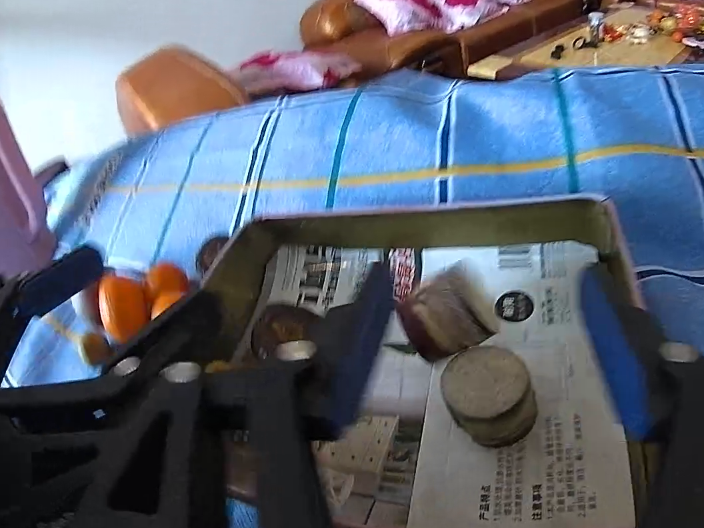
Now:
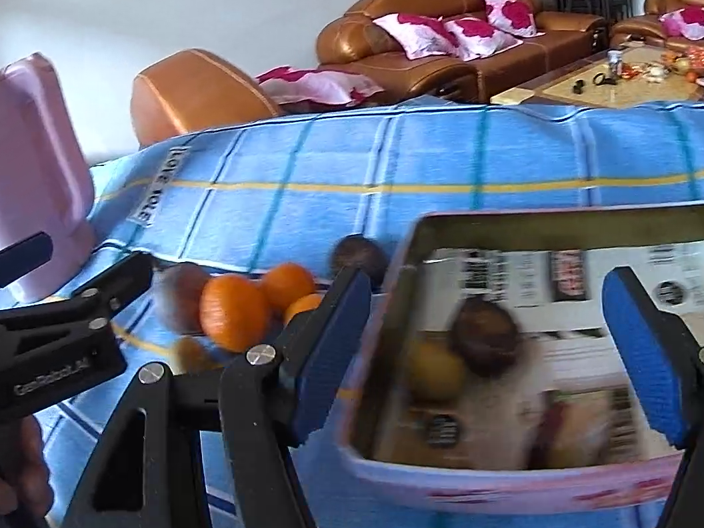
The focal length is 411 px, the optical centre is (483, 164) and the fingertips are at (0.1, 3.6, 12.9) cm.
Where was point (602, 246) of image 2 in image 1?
[444, 245]
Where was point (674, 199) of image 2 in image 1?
[542, 189]
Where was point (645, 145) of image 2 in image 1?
[518, 124]
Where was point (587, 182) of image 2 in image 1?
[444, 171]
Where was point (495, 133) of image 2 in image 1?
[359, 122]
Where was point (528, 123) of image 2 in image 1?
[395, 107]
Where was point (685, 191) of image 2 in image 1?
[561, 179]
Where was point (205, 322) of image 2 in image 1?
[101, 317]
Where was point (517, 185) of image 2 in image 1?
[372, 177]
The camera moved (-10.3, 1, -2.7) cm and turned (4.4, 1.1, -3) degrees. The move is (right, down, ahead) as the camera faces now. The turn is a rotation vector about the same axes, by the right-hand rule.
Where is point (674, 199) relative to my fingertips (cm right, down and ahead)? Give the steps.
Same point in image 1: (542, 189)
Lens distortion: too large to triangulate
Estimated depth ≈ 26.5 cm
Right of the camera ≈ 13.3 cm
Down from the camera ≈ 2.4 cm
From the fingertips = (right, down, depth) − fingertips = (13.3, 2.4, 26.5) − (0.1, 3.6, 12.9) = (13.2, -1.2, 13.6) cm
Would the fingertips close on that exact spot? no
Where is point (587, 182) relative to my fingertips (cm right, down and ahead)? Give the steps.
Same point in image 1: (444, 171)
Lens distortion: small
Without the rotation = (444, 171) rotated by (-4.4, -1.1, 3) degrees = (435, 200)
Parallax in x = 435 − 587 = -152 px
Pixels from centre = 435 − 483 = -48 px
Depth = (focal length × move right − pixels from centre × move ahead) ÷ parallax = (411 × (-10.3) − (-48) × (-2.7)) ÷ (-152) = (-4233.3 − 129.6) ÷ (-152) = -4362.9 ÷ (-152) = 28.7 cm
Right of the camera = (x − centre x) × depth ÷ focal length = (587 − 483) × 28.7 ÷ 411 = 7.3 cm
Down from the camera = (y − centre y) × depth ÷ focal length = (182 − 164) × 28.7 ÷ 411 = 1.3 cm
From the fingertips = (right, down, depth) − fingertips = (7.3, 1.3, 28.7) − (0.1, 3.6, 12.9) = (7.2, -2.3, 15.8) cm
Would the fingertips close on that exact spot? no
